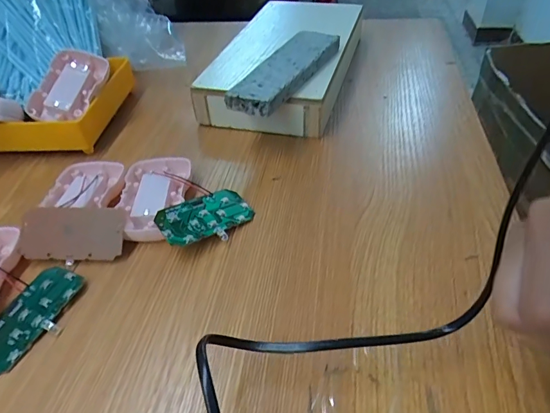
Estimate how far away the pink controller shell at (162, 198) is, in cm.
33.7
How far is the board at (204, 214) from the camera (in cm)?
31.3
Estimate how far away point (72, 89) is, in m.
0.40
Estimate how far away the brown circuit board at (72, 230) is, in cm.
30.1
